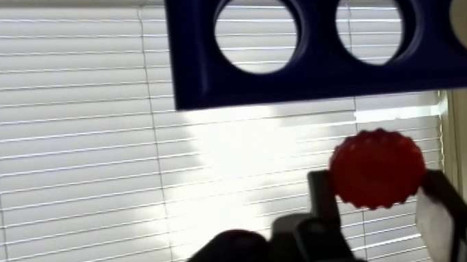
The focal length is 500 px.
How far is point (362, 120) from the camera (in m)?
0.838
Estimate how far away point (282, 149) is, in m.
0.787
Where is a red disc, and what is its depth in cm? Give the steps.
Position in the image: (377, 159)
Edges: (330, 175), (424, 162)
Size in the image = sqrt((424 - 330)^2 + (175 - 162)^2) = 95 px
Physical size: about 3.0 cm
Distance = focal length * physical size / size in the image = 500 * 3.0 / 95 = 15.8 cm
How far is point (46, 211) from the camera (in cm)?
64.9
